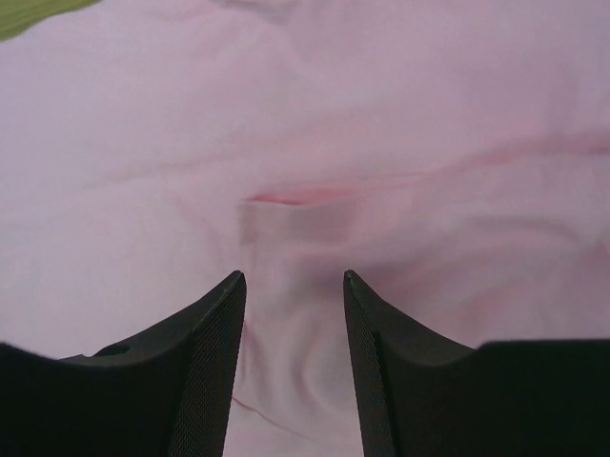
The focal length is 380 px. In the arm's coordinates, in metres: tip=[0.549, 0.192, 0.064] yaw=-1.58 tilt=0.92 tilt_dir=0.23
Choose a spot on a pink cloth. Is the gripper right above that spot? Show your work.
Pink cloth: at (416, 145)
Spot straight below the gripper: (320, 270)
Error right in the picture ~ 0.048 m
Error up in the picture ~ 0.059 m
Picture right, in the arm's axes = (cos(yaw), sin(yaw)) = (cos(-1.58), sin(-1.58)) = (-0.009, -1.000)
Picture up, in the arm's axes = (-sin(yaw), cos(yaw)) = (1.000, -0.009)
Move = error right * picture right + error up * picture up = 0.048 * (-0.009, -1.000) + 0.059 * (1.000, -0.009) = (0.059, -0.049) m
Goal = tip + move = (0.549, 0.192) + (0.059, -0.049) = (0.608, 0.143) m
Distance to move = sqrt(0.059**2 + (-0.049)**2) = 0.077 m
Lined up (within 0.02 m)? 0.077 >= 0.02, so no
